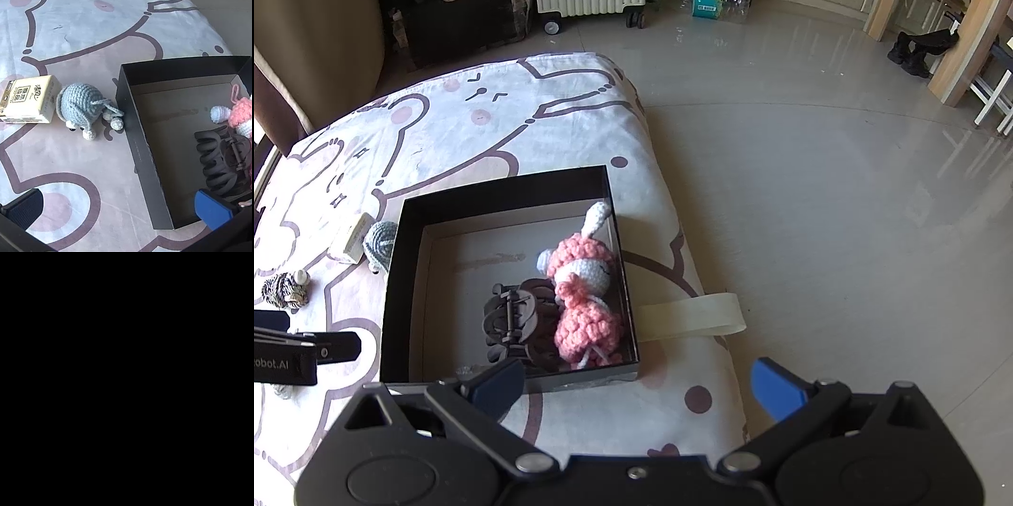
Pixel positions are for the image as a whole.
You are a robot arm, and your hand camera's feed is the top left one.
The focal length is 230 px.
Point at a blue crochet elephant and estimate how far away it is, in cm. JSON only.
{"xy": [82, 106], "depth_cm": 23.8}
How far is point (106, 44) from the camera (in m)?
0.336
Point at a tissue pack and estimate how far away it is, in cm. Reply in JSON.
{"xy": [28, 99], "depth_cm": 24.2}
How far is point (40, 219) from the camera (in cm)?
23.3
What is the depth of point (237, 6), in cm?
73.5
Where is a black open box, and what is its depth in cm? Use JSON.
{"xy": [144, 140], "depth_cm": 20.9}
